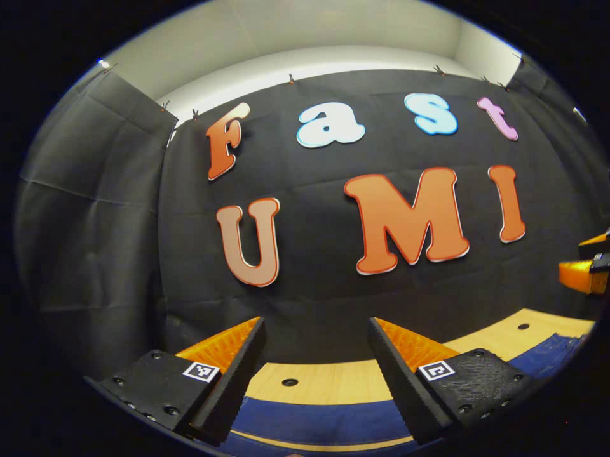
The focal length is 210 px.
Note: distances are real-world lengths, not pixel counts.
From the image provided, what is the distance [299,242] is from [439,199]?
44.0cm

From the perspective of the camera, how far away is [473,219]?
459mm

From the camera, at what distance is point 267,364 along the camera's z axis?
61.8 cm

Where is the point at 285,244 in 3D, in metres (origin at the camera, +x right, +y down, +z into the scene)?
(-0.058, 0.054, 0.600)

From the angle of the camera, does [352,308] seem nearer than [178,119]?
Yes

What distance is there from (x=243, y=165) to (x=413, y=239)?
0.633 metres

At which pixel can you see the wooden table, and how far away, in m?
(354,381), 0.435 m

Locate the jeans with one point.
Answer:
[316,422]

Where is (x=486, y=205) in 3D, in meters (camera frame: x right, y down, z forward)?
(0.555, -0.084, 0.436)

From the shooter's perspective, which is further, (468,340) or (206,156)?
(206,156)

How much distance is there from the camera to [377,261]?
1.775 feet

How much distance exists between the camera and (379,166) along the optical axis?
55.2 cm

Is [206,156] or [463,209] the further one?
[206,156]

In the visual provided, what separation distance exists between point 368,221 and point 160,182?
2.953ft

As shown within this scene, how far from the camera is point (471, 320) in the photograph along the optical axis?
47.6 centimetres

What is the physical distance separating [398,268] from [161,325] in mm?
910

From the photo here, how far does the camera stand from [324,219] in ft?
1.892

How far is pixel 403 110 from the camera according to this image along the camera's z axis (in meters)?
0.523

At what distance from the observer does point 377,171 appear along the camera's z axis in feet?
1.811
